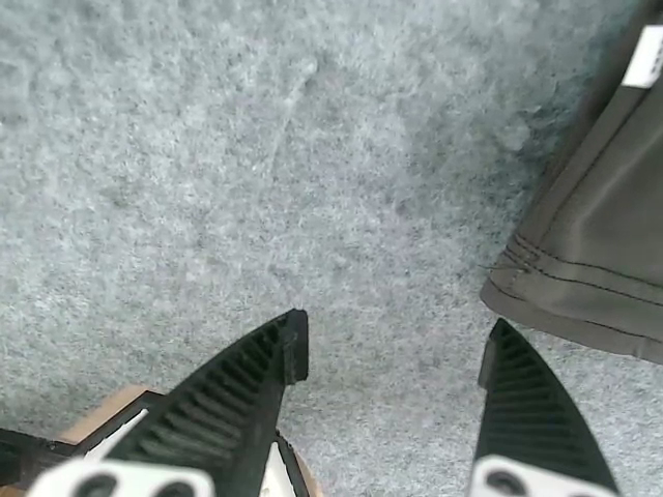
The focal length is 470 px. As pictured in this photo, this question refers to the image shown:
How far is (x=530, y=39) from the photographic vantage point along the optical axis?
0.472 feet

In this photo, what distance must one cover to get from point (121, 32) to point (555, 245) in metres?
0.151

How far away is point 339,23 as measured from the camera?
14.3cm

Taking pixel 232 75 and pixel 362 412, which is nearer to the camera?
pixel 232 75

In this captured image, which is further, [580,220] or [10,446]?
[10,446]

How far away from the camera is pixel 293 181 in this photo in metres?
0.167

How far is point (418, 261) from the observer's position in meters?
0.180

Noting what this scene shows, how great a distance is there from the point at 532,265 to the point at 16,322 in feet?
0.683

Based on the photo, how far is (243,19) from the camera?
0.144 metres

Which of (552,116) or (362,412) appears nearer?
(552,116)

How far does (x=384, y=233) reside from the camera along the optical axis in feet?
0.575

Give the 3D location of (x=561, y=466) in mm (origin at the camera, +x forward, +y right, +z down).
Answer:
(79, 37, 37)

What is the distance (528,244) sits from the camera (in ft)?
0.493

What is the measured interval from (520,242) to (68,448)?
0.776 ft

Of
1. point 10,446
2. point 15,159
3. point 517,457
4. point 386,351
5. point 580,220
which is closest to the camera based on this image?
point 517,457

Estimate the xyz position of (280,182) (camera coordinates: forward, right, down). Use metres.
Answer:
(0.167, -0.022, -0.024)

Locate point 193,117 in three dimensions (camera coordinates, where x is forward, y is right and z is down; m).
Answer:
(0.158, -0.050, -0.044)

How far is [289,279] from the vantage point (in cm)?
18.5

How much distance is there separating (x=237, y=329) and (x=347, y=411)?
2.56 inches

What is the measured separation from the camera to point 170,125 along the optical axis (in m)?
0.159

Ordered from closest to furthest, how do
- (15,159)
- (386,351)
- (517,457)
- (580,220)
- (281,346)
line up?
1. (517,457)
2. (281,346)
3. (580,220)
4. (15,159)
5. (386,351)

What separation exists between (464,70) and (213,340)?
0.144 m

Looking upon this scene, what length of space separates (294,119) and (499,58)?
6.8 centimetres
